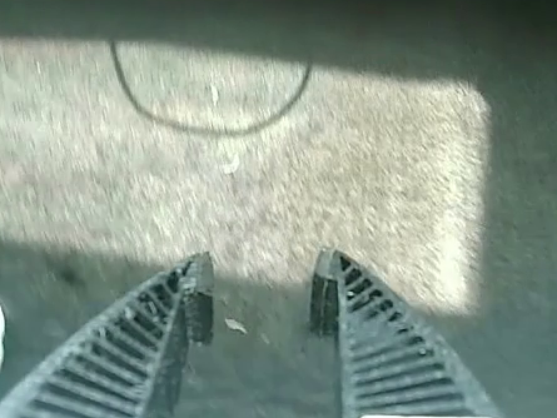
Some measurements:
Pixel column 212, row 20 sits twenty-eight centimetres from the camera.
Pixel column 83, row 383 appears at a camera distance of nine centimetres.
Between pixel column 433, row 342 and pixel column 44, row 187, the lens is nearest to pixel column 433, row 342.
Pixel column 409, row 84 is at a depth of twenty-eight centimetres.
